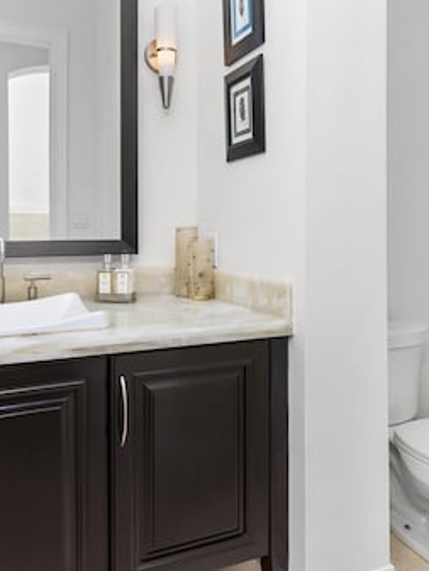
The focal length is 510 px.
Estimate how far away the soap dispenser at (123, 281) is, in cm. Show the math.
Edges: (123, 253), (125, 302)
Actual size ≈ 16.3 cm
Size in pixels = √((125 − 123)² + (302 − 253)²) = 49 px
Depth = focal length × actual size / size in pixels = 510 × 16.3 / 49 = 169.7 cm
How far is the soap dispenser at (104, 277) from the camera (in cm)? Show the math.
Edges: (107, 253), (103, 301)
Actual size ≈ 16.1 cm
Size in pixels = √((107 − 103)² + (301 − 253)²) = 48 px
Depth = focal length × actual size / size in pixels = 510 × 16.1 / 48 = 171.1 cm
